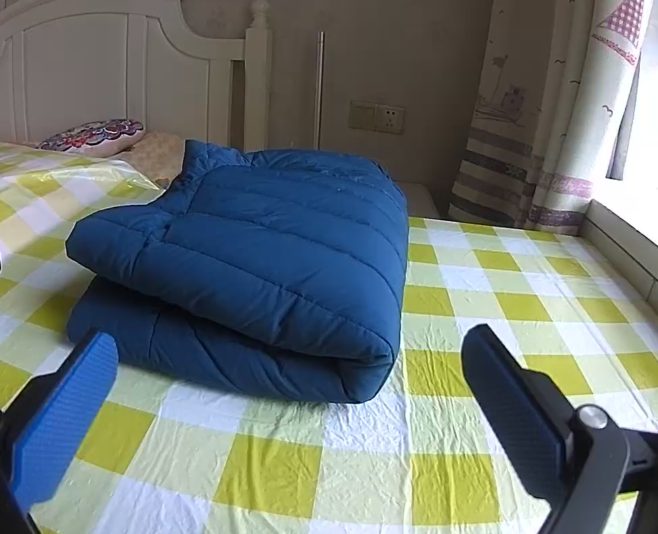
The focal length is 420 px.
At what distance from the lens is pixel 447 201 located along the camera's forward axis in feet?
4.104

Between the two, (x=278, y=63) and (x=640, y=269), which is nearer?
(x=640, y=269)

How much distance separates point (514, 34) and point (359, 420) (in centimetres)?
97.0

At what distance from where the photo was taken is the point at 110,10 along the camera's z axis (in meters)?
1.104

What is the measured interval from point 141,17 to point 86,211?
973mm

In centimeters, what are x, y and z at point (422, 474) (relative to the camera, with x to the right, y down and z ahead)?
(6.2, 13.6, 24.4)

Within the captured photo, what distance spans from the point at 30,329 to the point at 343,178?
0.351 meters

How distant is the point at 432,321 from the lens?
397 mm

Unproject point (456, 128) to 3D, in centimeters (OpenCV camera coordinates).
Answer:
(41.1, -42.5, 122.5)

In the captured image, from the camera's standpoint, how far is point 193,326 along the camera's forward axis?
292 millimetres

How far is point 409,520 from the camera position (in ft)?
0.699

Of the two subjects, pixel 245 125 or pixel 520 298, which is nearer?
pixel 520 298

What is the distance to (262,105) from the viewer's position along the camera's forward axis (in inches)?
48.13

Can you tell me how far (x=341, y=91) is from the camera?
120.9cm

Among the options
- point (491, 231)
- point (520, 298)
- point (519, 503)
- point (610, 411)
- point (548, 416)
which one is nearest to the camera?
point (548, 416)

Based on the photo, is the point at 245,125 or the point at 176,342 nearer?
the point at 176,342

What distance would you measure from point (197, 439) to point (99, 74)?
4.745 ft

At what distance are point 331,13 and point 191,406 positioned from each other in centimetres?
120.4

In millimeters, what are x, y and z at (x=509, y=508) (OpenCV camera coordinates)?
(117, 156, 216)

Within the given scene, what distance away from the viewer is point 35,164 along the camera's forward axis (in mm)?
567

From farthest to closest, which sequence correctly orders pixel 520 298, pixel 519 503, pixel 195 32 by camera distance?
pixel 195 32 → pixel 520 298 → pixel 519 503

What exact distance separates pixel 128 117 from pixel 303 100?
630 mm

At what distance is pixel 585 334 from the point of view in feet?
1.243
